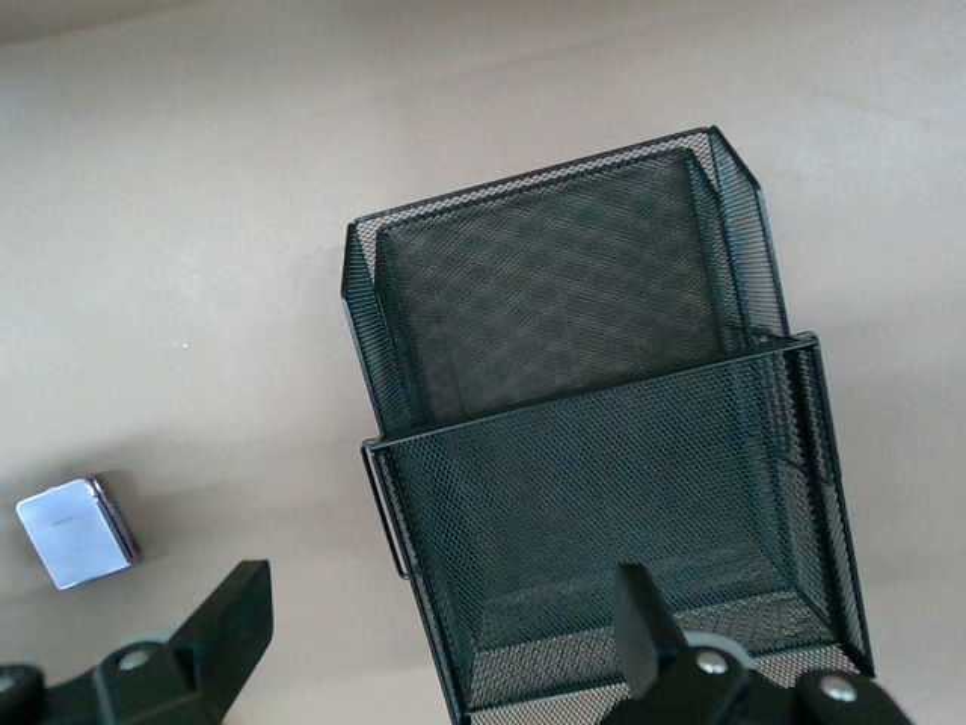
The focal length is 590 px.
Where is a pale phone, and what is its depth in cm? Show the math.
Position in the image: (74, 532)
Endpoints: (54, 487), (99, 578)
Size in pixels = sqrt((99 - 54)**2 + (578 - 487)**2) = 102 px
Real size ~ 8.7 cm
Depth = focal length * real size / size in pixels = 590 * 8.7 / 102 = 50.3 cm
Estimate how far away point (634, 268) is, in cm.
44.9
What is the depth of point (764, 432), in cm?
39.8
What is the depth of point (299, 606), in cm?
50.8
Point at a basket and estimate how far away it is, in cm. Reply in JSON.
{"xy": [606, 453], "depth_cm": 46.8}
